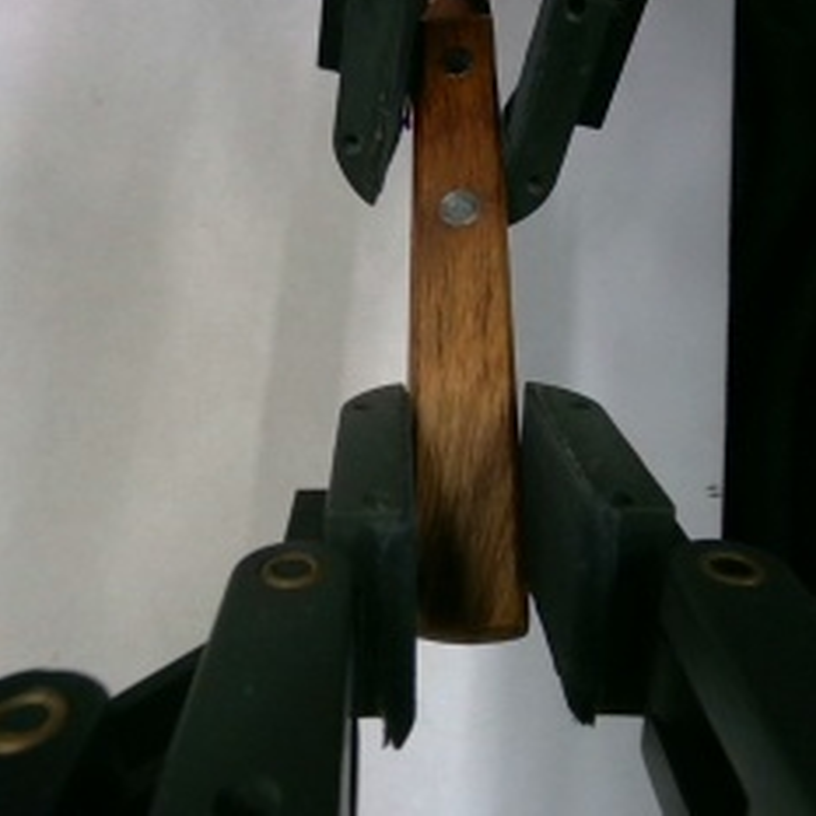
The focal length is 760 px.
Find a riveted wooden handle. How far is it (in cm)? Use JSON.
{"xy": [460, 365], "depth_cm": 9.2}
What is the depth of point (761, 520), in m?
0.175
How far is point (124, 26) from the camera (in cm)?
19.0
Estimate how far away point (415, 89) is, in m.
0.115
